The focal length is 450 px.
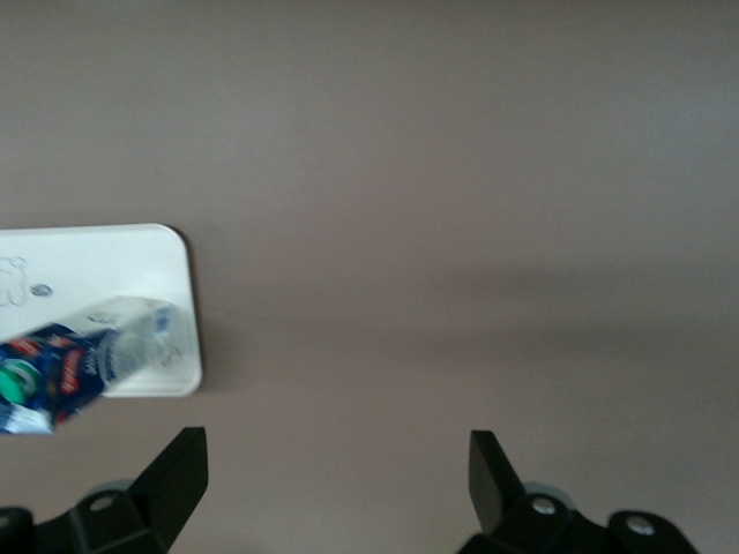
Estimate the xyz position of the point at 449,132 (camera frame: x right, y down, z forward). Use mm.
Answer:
(87, -165, 500)

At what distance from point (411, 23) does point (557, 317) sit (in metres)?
0.372

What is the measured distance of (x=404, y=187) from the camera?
51.5 cm

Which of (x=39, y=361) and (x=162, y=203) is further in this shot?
(x=162, y=203)

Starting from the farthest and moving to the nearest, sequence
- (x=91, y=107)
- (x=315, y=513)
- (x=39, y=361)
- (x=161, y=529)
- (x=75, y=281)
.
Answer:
(x=315, y=513)
(x=75, y=281)
(x=91, y=107)
(x=39, y=361)
(x=161, y=529)

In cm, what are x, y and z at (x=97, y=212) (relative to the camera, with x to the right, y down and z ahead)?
(-33.9, -8.1, 54.6)

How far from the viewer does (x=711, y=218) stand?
49.7 cm

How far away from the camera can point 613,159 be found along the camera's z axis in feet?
1.617

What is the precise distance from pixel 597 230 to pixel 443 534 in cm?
44.0

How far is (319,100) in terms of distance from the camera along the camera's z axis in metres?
0.504

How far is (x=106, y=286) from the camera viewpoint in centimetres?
55.7

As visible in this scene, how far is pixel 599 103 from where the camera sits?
1.584 feet

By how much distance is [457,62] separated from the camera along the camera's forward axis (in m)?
0.486

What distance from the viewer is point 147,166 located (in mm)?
531

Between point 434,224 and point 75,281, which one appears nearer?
point 434,224

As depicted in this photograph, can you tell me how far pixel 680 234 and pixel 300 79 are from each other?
465 mm

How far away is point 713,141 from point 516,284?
25.9 cm

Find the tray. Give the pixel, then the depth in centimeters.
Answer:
[127, 260], 54.8 centimeters
